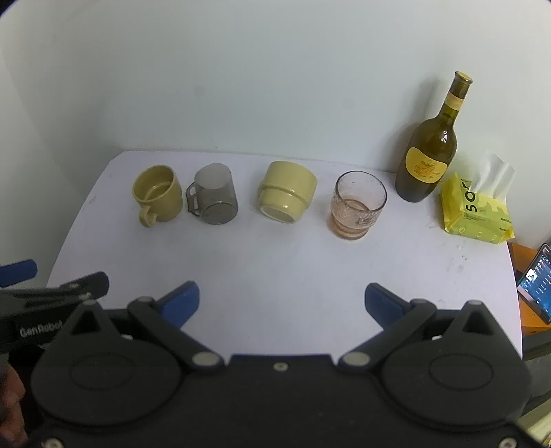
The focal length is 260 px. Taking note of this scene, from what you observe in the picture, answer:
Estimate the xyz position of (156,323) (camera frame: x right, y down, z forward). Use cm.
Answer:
(-3.8, 3.1, 6.9)

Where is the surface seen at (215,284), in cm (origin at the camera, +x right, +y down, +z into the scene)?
(-9.8, 9.7, 38.5)

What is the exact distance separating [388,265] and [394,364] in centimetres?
38.2

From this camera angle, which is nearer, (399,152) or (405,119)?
(405,119)

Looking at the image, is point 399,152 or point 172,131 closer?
point 399,152

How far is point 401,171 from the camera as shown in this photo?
1.426 feet

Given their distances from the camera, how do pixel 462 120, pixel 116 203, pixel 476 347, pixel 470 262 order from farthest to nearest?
pixel 116 203, pixel 470 262, pixel 462 120, pixel 476 347

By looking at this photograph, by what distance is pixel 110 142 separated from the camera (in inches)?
21.44

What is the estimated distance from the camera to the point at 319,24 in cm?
28.3

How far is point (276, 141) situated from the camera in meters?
0.496

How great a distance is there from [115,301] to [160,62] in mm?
432

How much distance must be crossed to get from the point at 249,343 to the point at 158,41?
51.3cm

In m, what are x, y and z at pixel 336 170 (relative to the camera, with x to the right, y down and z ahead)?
(0.121, -0.109, 0.509)

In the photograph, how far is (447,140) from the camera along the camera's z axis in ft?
1.097

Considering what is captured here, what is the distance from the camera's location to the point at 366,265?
0.397m

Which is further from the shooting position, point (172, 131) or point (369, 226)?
point (172, 131)

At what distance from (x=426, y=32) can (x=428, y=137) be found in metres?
0.174

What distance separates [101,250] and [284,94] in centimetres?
45.5

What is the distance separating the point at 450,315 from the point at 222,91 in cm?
46.2

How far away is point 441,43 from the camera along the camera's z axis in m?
0.252

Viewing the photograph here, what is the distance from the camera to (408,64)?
0.302 metres

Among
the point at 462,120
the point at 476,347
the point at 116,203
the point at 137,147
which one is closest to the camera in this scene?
the point at 476,347

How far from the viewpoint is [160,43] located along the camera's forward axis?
325 mm
